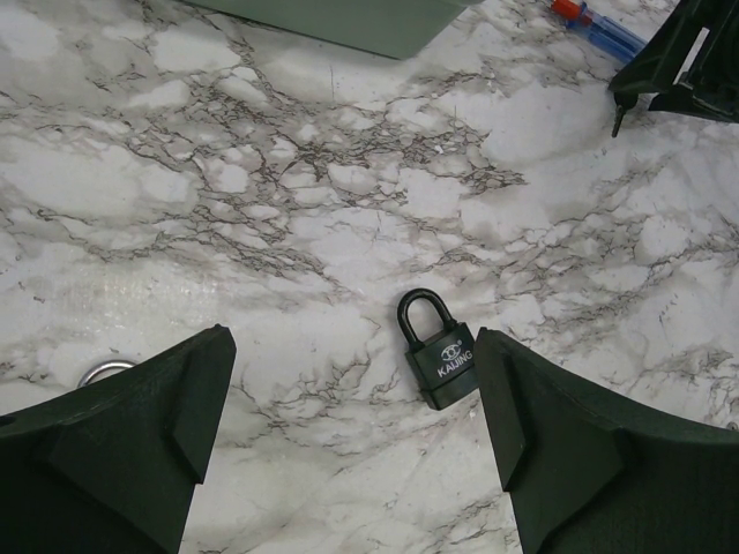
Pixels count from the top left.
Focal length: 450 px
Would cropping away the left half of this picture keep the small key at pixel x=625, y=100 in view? Yes
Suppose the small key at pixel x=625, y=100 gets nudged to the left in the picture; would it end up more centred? Yes
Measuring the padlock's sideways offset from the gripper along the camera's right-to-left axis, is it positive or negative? Negative
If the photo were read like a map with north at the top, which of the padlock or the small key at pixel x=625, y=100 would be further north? The small key
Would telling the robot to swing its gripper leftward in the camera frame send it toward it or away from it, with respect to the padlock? Away from it
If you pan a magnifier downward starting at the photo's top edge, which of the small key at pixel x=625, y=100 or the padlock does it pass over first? The small key
